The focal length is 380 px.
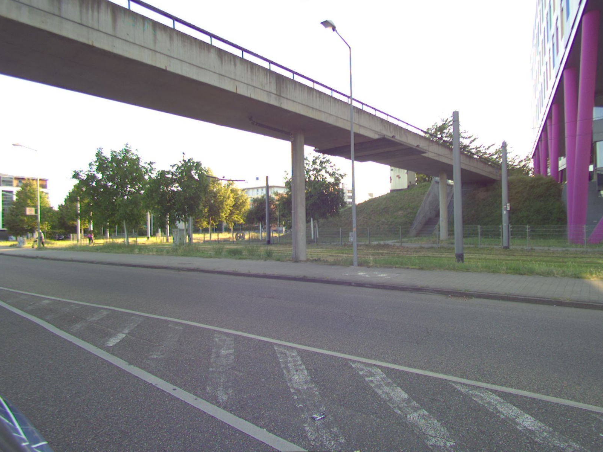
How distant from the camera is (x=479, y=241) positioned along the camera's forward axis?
26304mm

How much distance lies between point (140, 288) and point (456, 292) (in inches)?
322

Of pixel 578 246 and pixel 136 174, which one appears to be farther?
pixel 136 174

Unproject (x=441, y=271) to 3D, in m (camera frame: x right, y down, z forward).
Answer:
(4.62, 1.44, 12.28)

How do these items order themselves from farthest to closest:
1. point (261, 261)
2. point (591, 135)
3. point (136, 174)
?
point (136, 174), point (591, 135), point (261, 261)

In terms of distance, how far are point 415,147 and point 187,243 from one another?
15.4m

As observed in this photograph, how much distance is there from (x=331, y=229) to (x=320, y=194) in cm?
1104

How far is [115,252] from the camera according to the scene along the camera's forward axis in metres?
25.3

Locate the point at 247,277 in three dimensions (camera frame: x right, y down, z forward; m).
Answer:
(-1.84, 1.72, 13.02)

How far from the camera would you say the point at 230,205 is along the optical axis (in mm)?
54487

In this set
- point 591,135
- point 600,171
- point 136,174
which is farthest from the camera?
point 600,171

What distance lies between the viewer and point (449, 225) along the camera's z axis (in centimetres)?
3479

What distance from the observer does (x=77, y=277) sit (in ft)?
42.8

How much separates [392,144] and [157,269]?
1340cm

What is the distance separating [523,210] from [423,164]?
38.8ft

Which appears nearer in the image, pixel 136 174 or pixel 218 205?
pixel 136 174

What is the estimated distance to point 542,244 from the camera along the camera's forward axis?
80.9 feet

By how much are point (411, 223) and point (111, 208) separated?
27.6 metres

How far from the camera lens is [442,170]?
1204 inches

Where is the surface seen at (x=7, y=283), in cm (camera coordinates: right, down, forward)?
(-857, 164, 1110)

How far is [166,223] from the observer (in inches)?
946

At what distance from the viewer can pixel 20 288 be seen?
10153 millimetres

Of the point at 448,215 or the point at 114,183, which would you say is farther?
the point at 448,215
